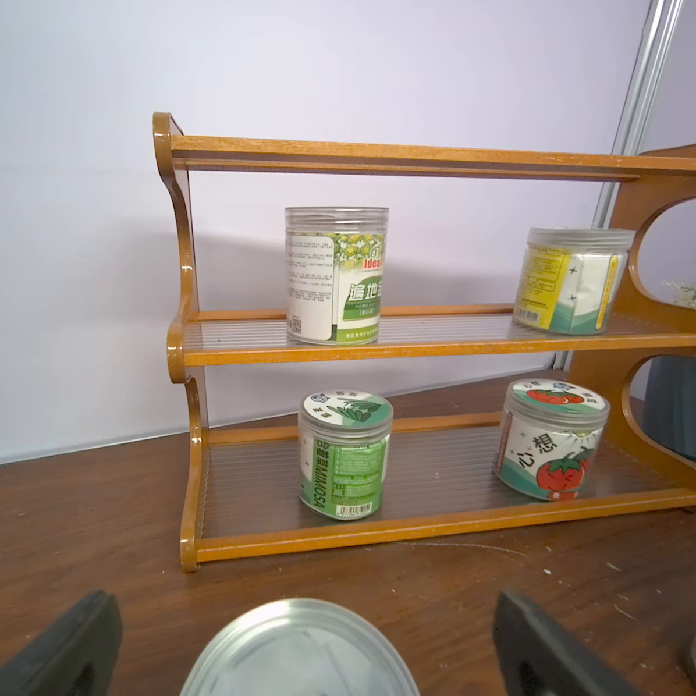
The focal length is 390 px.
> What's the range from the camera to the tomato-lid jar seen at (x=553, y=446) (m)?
0.350 m from the camera.
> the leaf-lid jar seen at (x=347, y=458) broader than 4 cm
Yes.
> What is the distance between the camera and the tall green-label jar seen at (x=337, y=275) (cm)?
I'd estimate 30.3 cm.
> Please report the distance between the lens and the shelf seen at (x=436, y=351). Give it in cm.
Close to 31.3 cm.
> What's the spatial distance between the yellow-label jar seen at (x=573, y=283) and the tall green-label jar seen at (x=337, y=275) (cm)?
The distance is about 21.8 cm.
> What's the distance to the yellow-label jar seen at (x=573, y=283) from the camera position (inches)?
It's roughly 13.7 in from the lens.
